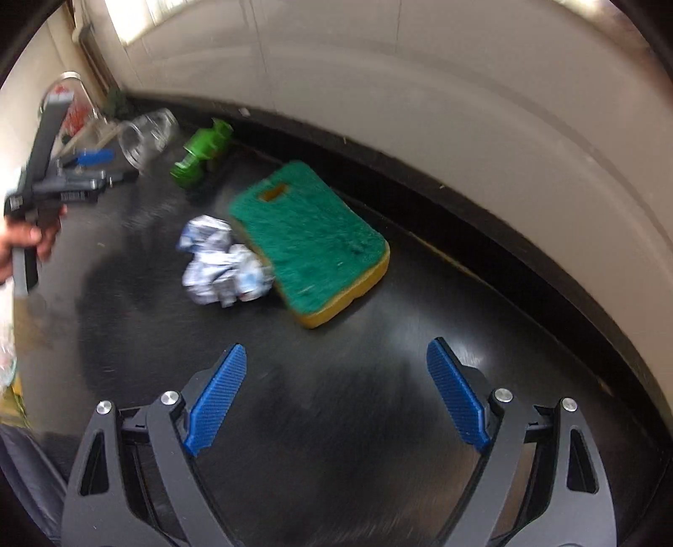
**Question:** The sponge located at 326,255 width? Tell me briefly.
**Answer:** The sponge located at 326,255 is roughly 5.7 cm across.

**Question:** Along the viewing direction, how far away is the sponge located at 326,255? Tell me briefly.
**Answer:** Relative to the camera, the sponge located at 326,255 sits at a depth of 14.0 cm.

